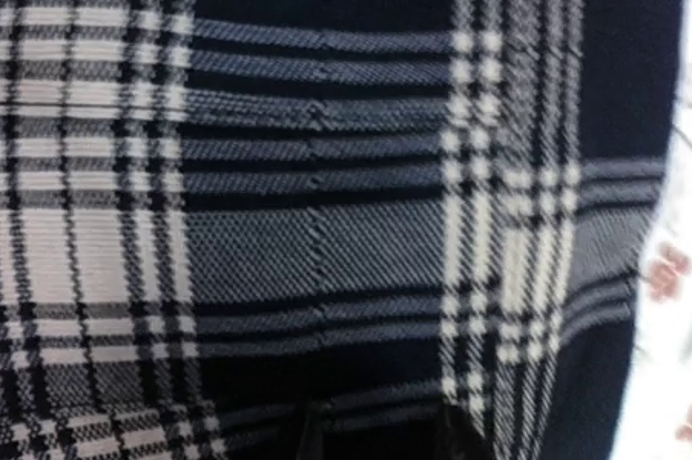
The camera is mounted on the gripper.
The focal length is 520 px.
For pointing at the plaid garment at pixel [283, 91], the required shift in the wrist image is up.
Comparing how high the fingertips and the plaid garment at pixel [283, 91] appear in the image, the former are lower.
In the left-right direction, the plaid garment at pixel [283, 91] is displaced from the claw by 17 millimeters to the left.
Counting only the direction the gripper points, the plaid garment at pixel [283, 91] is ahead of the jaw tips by 24 millimeters.
